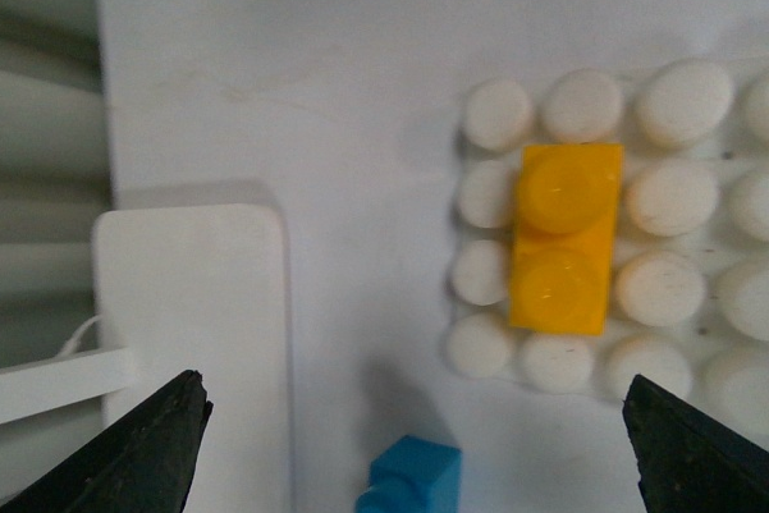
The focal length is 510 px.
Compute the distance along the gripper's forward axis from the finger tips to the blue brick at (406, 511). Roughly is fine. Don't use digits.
seven centimetres
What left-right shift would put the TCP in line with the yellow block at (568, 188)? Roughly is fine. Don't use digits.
right seven centimetres
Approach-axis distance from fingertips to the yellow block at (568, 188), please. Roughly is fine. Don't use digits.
eleven centimetres
